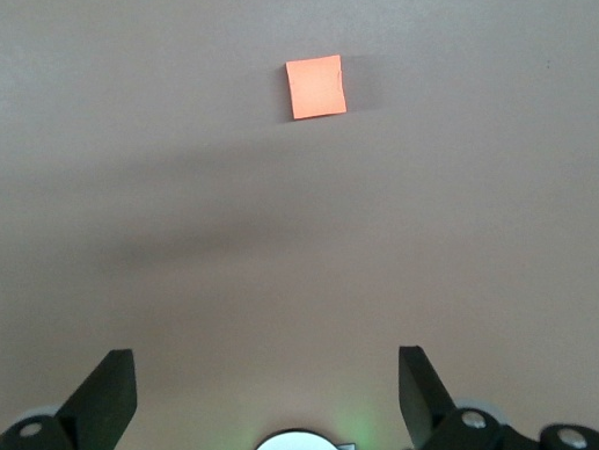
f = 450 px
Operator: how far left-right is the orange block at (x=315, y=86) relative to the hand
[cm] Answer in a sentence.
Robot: Relative to the jaws, the side-to-side position of the orange block at (x=315, y=86) is 3.5 centimeters to the right.
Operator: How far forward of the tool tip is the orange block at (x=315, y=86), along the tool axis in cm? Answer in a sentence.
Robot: To be level with the orange block at (x=315, y=86), the gripper must still advance 36.8 centimeters.
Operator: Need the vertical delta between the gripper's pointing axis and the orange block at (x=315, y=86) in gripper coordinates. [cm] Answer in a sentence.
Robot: Aligning the fingers with the orange block at (x=315, y=86), as seen in the wrist camera, takes a vertical move of 13.8 centimeters up.
